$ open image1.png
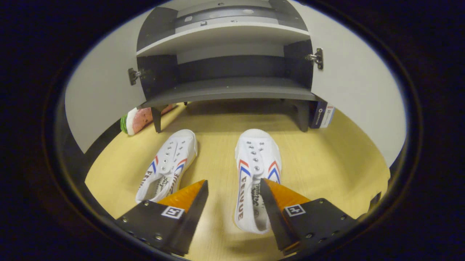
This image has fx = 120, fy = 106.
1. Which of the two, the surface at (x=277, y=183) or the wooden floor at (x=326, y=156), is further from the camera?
the wooden floor at (x=326, y=156)
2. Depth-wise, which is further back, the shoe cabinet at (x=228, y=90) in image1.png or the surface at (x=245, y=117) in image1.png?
the surface at (x=245, y=117) in image1.png
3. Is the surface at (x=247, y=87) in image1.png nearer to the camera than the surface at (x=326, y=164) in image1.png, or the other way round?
the surface at (x=326, y=164) in image1.png
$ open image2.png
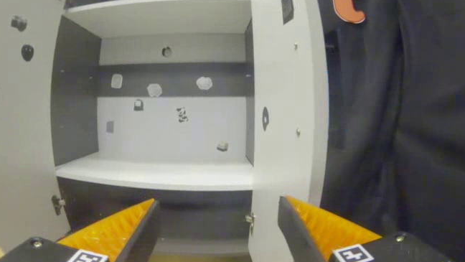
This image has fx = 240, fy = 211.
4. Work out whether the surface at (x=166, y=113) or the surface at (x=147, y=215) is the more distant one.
the surface at (x=166, y=113)
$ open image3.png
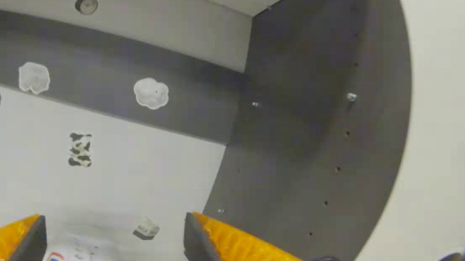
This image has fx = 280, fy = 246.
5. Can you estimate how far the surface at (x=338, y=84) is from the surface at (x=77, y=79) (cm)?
31.6 centimetres
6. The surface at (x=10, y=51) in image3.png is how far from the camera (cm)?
26.0 centimetres
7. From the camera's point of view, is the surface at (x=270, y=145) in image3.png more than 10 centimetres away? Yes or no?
yes
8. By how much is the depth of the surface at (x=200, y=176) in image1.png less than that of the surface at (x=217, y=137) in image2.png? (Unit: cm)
53.9 centimetres
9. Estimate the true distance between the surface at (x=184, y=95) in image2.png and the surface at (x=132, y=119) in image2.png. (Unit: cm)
20.1 centimetres
